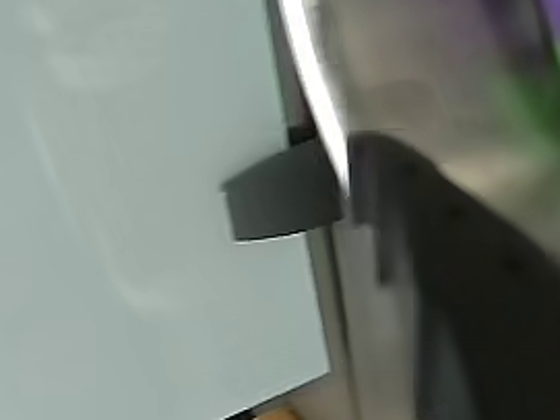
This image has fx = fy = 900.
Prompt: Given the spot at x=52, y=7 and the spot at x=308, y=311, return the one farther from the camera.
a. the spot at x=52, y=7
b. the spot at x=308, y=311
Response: b

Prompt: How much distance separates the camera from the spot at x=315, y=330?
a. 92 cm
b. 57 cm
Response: b

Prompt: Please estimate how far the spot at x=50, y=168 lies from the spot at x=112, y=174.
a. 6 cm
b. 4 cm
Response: b

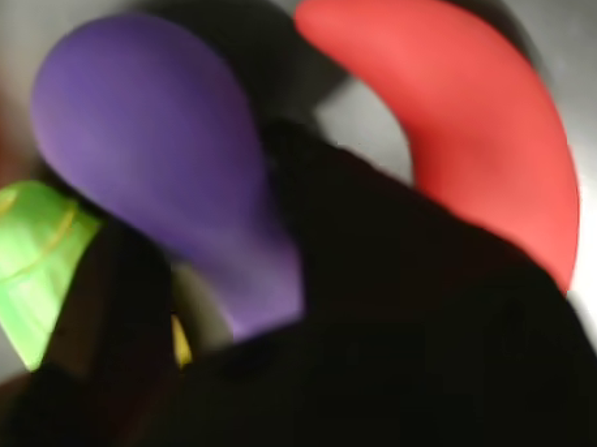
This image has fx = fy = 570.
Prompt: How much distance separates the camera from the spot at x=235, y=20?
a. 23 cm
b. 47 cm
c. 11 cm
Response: c

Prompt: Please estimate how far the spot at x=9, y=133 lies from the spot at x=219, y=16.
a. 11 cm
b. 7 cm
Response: b

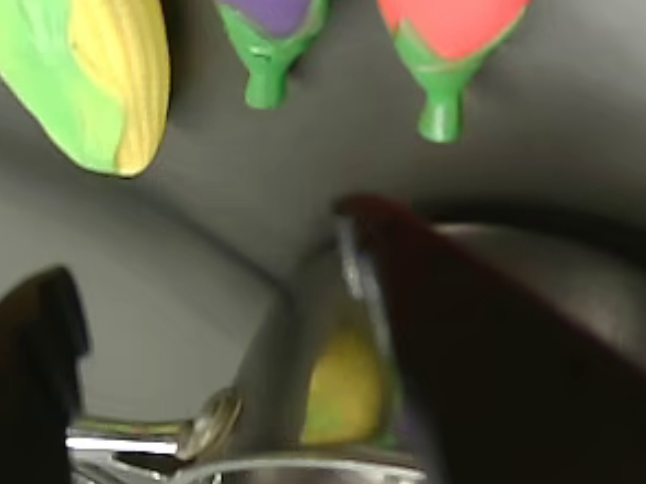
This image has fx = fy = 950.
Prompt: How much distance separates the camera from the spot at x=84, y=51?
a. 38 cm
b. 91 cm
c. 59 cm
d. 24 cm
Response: d

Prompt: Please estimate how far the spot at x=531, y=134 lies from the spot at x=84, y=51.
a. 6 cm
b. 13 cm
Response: b

